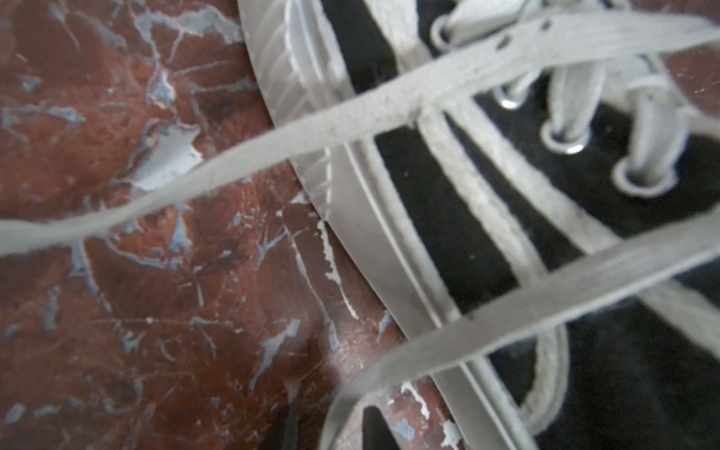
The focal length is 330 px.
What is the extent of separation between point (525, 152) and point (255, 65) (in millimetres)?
68

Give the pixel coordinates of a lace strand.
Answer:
(523,308)

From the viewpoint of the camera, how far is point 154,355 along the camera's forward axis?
3.19 inches

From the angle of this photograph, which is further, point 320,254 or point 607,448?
point 320,254

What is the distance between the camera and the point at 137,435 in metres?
0.078

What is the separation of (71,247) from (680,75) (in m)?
0.271

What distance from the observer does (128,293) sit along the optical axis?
0.079 m

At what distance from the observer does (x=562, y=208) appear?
0.067m

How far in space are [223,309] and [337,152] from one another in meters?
0.052

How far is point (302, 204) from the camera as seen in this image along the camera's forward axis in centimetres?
10.0

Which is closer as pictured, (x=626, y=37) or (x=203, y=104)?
(x=626, y=37)

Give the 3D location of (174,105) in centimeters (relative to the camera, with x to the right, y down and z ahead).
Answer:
(-5.1, -3.0, 8.6)

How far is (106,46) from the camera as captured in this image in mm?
80

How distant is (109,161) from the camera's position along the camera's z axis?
3.11 inches

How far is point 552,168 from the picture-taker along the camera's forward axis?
0.228 feet

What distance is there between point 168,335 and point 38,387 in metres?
0.030

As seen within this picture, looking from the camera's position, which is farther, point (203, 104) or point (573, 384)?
point (203, 104)

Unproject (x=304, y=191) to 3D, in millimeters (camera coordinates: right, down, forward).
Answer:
(-17, -9, 101)
